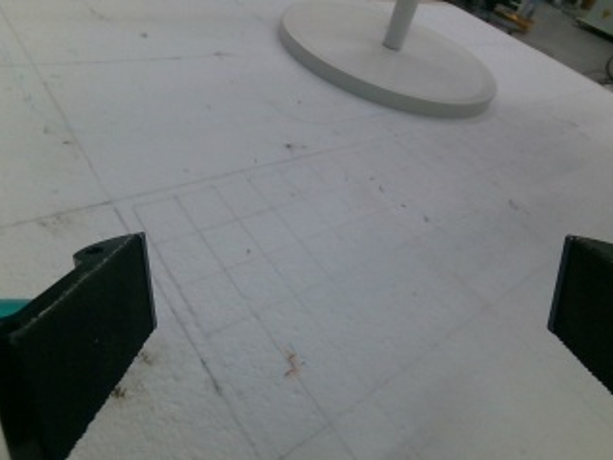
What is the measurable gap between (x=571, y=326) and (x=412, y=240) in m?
0.121

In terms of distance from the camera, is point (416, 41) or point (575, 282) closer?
point (575, 282)

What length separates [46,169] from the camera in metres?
0.184

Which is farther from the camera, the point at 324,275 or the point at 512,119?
the point at 512,119

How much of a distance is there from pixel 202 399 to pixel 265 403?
0.020 m

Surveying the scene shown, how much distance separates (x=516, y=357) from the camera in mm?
174

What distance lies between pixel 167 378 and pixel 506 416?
122 millimetres

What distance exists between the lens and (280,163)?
0.232 meters

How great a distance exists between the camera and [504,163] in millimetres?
301

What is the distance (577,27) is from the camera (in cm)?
352.9

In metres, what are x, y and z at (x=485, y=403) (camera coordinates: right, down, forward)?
(0.067, 0.065, 0.154)

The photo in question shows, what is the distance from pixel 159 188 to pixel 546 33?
377.0 cm

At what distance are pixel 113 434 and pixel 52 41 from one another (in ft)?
0.845

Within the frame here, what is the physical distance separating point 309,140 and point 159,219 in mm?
112

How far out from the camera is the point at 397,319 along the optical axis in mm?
173

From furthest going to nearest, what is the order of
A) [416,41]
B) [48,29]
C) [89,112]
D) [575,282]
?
[416,41], [48,29], [89,112], [575,282]

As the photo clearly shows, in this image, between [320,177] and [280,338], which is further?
[320,177]

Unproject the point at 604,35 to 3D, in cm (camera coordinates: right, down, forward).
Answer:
(248.1, -162.1, 340.5)

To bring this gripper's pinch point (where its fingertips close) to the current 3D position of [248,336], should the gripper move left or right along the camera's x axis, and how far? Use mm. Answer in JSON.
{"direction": "left", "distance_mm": 32}

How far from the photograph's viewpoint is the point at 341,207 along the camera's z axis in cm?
21.7

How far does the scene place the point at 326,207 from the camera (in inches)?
8.43

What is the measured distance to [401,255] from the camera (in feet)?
0.662

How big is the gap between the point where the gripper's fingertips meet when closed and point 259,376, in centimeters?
5.8

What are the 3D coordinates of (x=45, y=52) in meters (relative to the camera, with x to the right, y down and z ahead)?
(-0.161, -0.109, 0.253)

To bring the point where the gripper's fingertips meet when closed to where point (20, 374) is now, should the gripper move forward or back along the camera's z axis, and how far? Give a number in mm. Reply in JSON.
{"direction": "back", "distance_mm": 59}

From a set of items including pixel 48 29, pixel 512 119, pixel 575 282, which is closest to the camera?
pixel 575 282

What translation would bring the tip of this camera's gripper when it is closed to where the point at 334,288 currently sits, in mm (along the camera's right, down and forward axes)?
(1, 18, 64)
